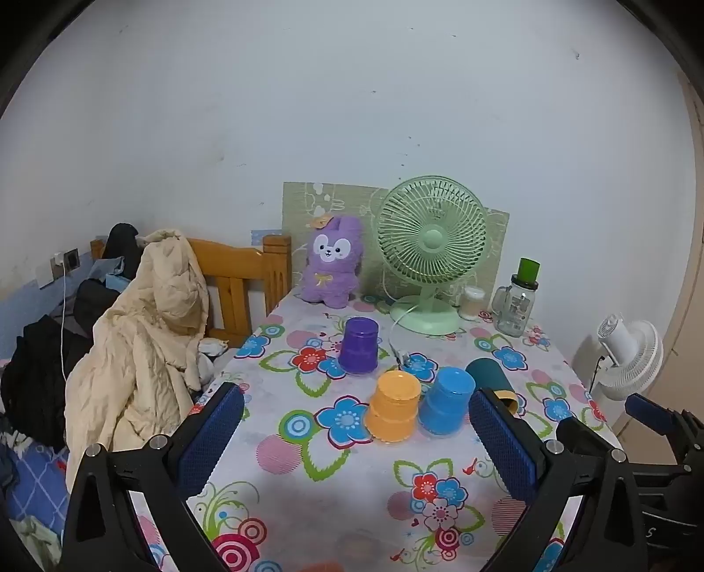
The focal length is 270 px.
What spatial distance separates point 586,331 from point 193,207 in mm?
1383

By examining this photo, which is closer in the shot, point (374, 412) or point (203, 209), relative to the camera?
point (374, 412)

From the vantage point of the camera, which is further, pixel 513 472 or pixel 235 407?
pixel 235 407

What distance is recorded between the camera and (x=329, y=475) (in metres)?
0.27

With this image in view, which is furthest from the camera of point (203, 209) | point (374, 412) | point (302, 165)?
point (203, 209)

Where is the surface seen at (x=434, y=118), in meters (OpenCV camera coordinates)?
(0.197, -0.468, 0.528)

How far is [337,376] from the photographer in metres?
0.43

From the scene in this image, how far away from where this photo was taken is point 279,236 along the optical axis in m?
0.66

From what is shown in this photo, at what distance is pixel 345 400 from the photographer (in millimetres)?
385

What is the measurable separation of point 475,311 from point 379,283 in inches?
10.57

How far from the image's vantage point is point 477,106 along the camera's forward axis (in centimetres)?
49.3

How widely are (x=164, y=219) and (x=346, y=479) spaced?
90.9 cm

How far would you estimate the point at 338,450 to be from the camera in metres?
0.30

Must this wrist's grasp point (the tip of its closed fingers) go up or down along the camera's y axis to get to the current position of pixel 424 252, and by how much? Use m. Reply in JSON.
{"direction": "up", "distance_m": 0.134}

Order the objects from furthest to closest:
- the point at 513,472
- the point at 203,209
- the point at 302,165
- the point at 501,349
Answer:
the point at 203,209, the point at 302,165, the point at 501,349, the point at 513,472

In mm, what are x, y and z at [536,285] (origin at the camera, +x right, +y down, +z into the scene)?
(430, -52, 535)

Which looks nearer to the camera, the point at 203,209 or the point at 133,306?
the point at 133,306

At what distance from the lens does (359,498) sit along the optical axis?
24.2cm

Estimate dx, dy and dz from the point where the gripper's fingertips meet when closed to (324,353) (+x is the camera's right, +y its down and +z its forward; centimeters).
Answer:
(-5.4, 4.8, 35.8)

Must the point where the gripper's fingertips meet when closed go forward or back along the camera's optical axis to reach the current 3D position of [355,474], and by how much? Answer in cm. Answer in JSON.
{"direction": "forward", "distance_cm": 14.1}

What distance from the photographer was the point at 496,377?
0.36 meters

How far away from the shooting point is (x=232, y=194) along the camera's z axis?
66.2cm

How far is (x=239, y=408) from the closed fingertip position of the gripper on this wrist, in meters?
0.06

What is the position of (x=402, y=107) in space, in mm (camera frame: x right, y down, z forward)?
(119, -494, 525)

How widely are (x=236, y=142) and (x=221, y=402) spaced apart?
759 mm

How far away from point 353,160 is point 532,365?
0.63 m

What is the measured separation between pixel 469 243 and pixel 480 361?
8.32 inches
